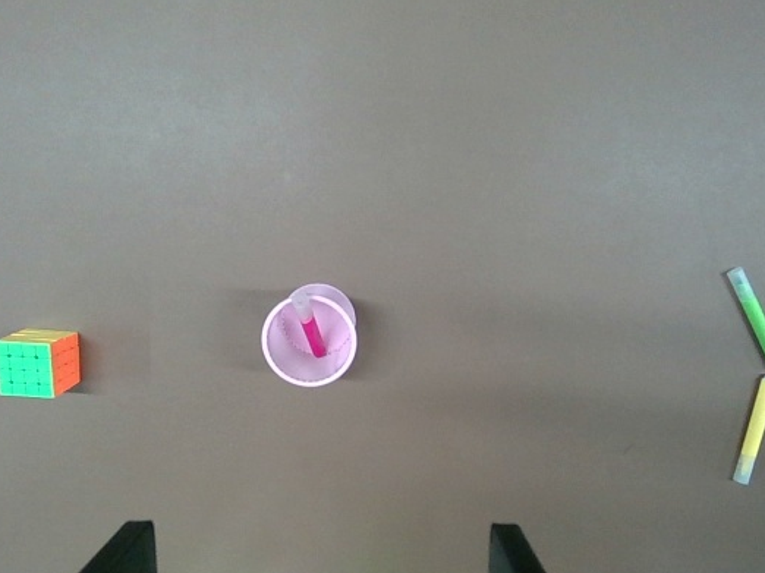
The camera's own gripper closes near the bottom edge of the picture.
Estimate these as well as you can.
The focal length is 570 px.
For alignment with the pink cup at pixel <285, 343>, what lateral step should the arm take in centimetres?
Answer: My estimate is 6.8 centimetres left.
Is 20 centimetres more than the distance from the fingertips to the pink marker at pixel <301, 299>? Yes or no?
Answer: no
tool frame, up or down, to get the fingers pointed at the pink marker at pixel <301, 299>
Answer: It's up in the gripper's frame.
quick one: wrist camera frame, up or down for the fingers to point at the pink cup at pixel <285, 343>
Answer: Up, in its own frame.
